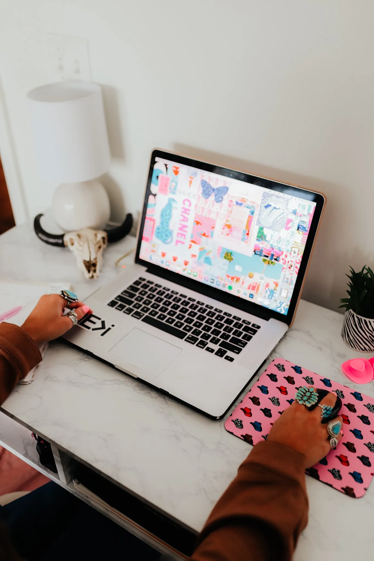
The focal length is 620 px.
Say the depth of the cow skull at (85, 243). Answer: 119.1 cm.
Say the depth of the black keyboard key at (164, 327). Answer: 106.3 cm.
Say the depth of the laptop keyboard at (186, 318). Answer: 108.2 cm.
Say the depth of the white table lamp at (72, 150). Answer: 114.5 cm.
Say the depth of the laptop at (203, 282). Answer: 113.4 cm.
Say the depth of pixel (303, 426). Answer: 89.3 cm.
